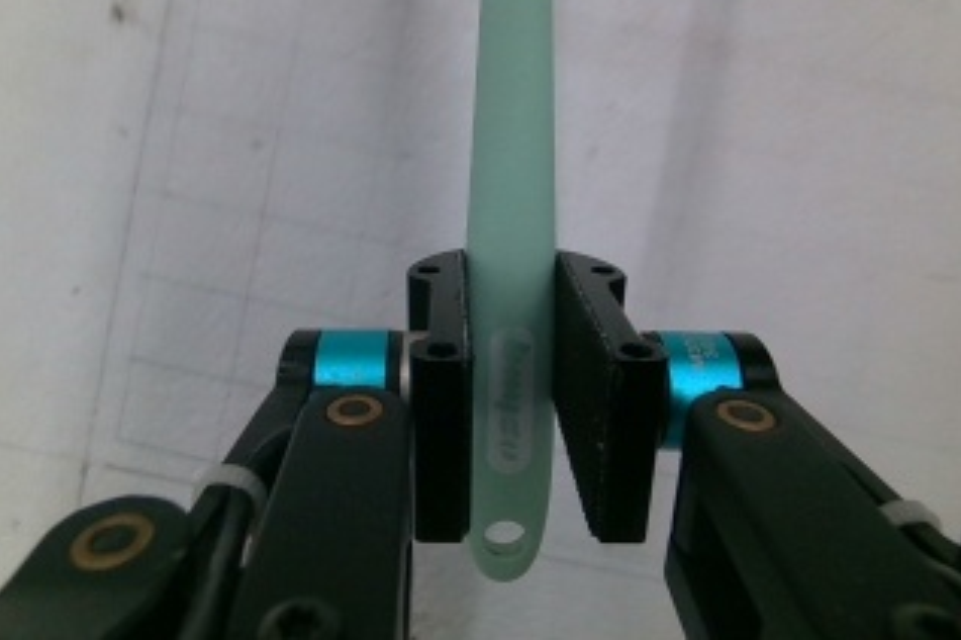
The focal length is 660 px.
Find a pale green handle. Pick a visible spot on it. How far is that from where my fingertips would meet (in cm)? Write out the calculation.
Where the fingertips would meet: at (502, 319), depth ≈ 11.4 cm
Pale green handle: at (510, 198), depth ≈ 8.9 cm
Forward = object depth − fingertip depth = 8.9 − 11.4 = -2.5 cm
Right of the fingertips ≈ -0.1 cm
Down from the fingertips ≈ -1.8 cm
Straight-line distance = √(forward² + right² + down²) = √((-2.5)² + (-0.1)² + (-1.8)²) = 3.1 cm
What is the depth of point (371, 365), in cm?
7.5
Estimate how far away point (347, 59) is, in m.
0.151
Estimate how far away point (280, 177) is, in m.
0.152
